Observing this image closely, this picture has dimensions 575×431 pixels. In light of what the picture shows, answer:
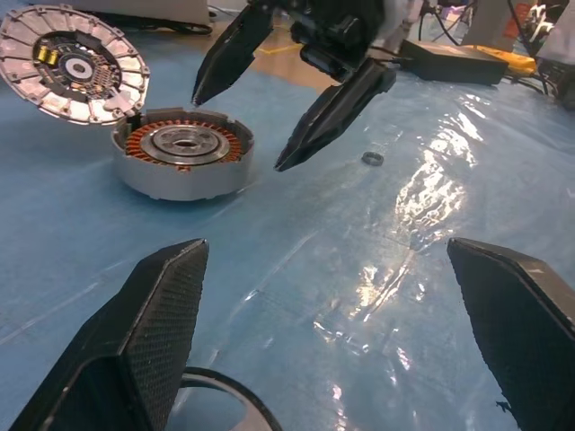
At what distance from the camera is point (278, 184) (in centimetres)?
26.3

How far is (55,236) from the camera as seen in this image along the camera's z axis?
18.6 centimetres

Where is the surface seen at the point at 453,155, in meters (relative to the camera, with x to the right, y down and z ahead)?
(0.170, -0.066, 0.367)

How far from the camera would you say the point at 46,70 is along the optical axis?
0.227 m

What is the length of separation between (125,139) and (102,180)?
0.031m

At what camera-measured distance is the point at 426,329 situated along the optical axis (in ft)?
0.567

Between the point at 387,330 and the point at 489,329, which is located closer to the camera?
the point at 489,329

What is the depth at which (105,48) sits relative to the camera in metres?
0.255

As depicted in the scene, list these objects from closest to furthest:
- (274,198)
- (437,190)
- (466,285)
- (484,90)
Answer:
(466,285) → (274,198) → (437,190) → (484,90)

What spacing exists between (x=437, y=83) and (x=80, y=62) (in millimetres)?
568

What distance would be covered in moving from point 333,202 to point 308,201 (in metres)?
0.019

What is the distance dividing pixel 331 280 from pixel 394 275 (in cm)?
3.9

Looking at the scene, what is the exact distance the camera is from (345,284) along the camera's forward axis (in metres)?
0.191

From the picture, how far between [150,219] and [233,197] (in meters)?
0.057

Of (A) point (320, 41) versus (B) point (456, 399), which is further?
(A) point (320, 41)

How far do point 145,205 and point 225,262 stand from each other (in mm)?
71

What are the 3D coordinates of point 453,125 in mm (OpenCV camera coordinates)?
(208, -120, 447)

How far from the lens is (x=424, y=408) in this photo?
0.140 metres

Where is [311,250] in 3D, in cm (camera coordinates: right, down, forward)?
(1.3, 1.9, 20.9)

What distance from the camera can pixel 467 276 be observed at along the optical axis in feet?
0.299

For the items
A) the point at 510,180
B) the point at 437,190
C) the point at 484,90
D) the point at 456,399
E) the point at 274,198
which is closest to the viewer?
the point at 456,399

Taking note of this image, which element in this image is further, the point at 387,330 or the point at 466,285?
the point at 387,330

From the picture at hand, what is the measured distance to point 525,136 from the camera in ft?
1.510
